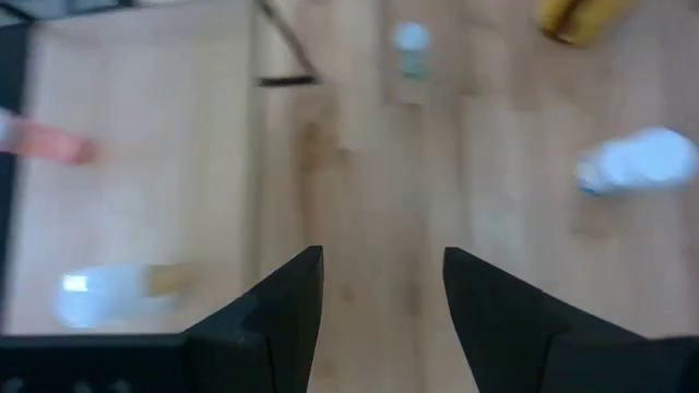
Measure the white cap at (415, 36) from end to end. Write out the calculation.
Actual span ≈ 3.1 cm
Endpoints: (394, 36), (428, 36)
Span in pixels = 428 - 394 = 34 px
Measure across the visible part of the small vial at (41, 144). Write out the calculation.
Actual span ≈ 2.3 cm
Endpoints: (37, 158), (49, 126)
Span in pixels = sqrt((49 - 37)^2 + (158 - 126)^2) = 34 px
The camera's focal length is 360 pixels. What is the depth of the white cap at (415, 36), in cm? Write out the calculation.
Distance = focal length * actual span / span in pixels = 360 * 3.1 / 34 = 32.8 cm
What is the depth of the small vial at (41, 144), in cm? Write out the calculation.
Distance = focal length * actual span / span in pixels = 360 * 2.3 / 34 = 24.4 cm
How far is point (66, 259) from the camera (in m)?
0.262
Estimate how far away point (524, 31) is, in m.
0.360
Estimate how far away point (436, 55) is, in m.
0.376
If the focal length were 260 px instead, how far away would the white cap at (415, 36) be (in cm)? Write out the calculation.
Distance = focal length * actual span / span in pixels = 260 * 3.1 / 34 = 23.7 cm
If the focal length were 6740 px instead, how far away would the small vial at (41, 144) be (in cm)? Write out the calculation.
Distance = focal length * actual span / span in pixels = 6740 * 2.3 / 34 = 455.9 cm
